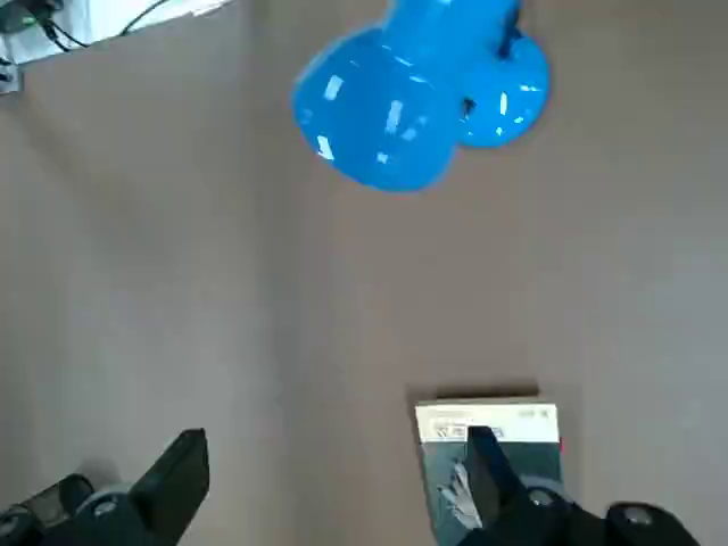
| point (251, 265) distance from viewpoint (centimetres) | 64.7 |
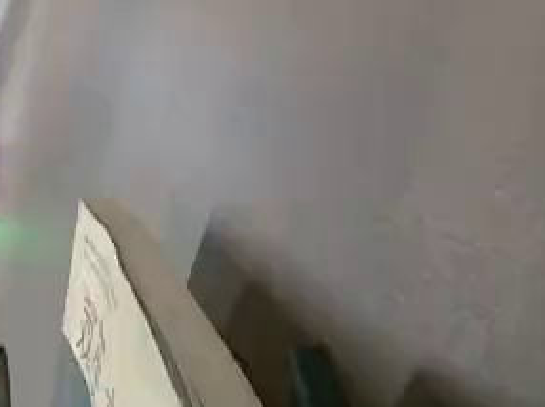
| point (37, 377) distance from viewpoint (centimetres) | 41.3 |
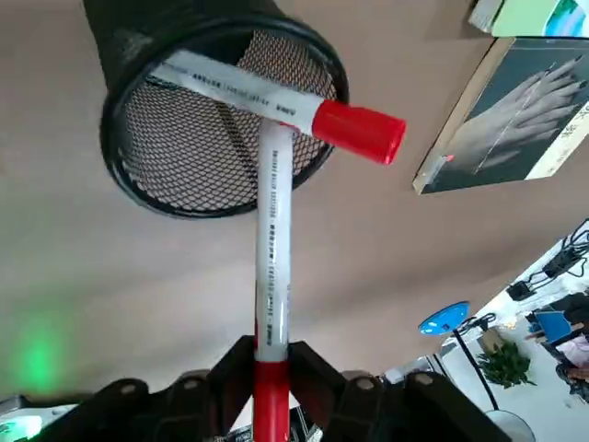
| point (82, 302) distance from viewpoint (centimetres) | 33.7 |
